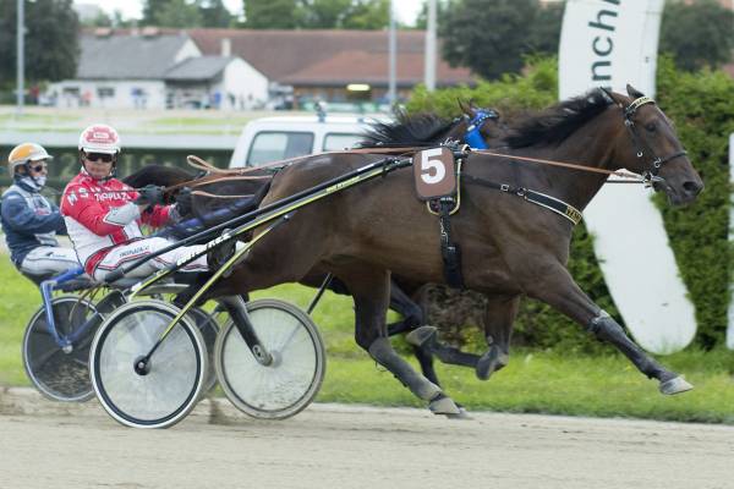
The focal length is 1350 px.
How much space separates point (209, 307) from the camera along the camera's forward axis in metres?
11.4

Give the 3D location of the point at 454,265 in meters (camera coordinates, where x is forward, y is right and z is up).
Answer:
(6.93, 0.45, -0.11)

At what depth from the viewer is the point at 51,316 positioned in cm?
786

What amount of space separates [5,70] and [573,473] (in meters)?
56.7

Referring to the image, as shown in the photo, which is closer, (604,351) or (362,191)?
(362,191)

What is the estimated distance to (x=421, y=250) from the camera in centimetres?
700

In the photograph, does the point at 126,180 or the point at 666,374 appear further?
the point at 126,180

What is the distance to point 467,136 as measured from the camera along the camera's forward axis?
24.7 ft

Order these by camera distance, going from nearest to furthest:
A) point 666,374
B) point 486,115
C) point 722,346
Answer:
point 666,374 < point 486,115 < point 722,346

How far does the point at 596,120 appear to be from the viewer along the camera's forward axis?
7.13 m

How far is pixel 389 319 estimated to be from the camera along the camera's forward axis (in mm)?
9898

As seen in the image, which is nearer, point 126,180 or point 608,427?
point 608,427

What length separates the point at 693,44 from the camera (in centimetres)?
4456

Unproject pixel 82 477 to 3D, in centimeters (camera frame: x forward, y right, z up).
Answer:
(557, -118, -96)

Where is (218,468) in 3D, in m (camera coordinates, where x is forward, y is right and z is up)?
(5.77, -0.64, -0.96)

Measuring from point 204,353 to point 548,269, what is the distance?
1.82 meters

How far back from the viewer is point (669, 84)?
909cm

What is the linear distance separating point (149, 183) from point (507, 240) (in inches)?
108

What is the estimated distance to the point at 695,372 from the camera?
8922mm

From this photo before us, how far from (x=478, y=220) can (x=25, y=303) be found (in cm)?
652

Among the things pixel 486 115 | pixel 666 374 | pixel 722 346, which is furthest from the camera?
pixel 722 346

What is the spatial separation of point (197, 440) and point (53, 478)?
109 centimetres

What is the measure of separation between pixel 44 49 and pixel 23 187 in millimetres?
53303
